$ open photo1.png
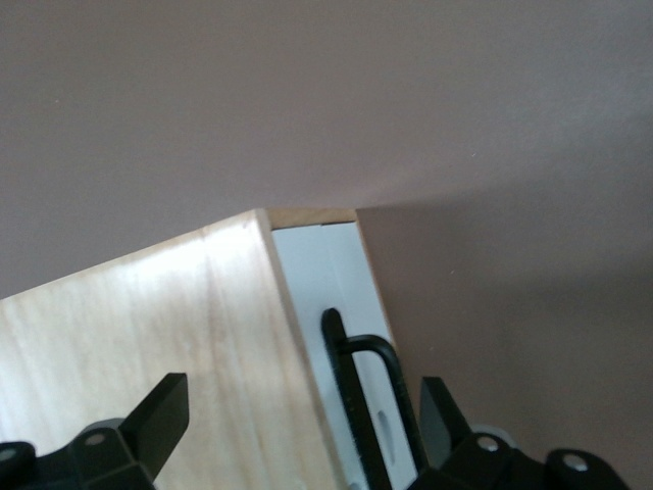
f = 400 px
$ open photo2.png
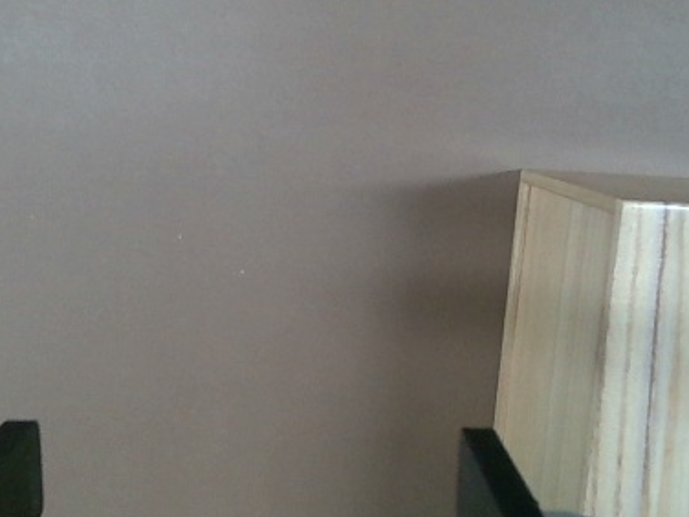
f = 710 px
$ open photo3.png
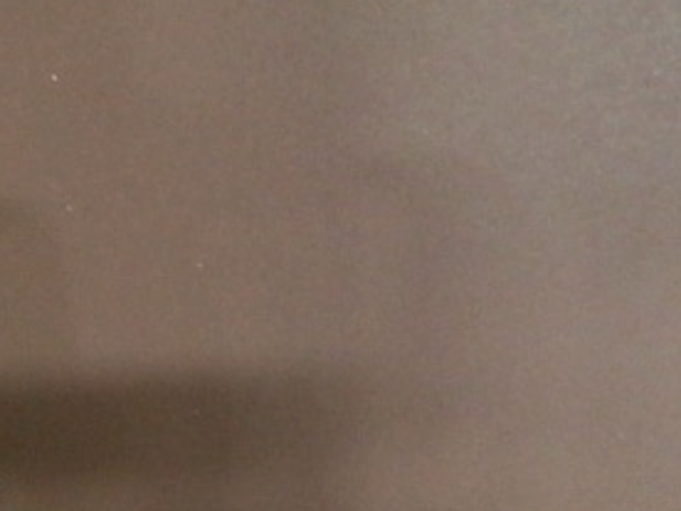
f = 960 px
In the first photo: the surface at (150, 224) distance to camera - 46.9 centimeters
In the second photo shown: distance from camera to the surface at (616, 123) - 65.4 centimeters
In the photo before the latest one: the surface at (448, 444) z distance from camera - 71.0 centimeters
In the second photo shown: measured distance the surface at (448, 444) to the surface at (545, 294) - 20.1 centimeters
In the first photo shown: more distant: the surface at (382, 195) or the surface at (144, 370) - The surface at (382, 195)
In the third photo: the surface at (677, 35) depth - 26.5 centimeters
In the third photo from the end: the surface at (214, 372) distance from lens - 20.3 centimeters
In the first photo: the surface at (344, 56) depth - 38.0 centimeters
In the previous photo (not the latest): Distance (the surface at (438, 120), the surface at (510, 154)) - 7.3 centimeters
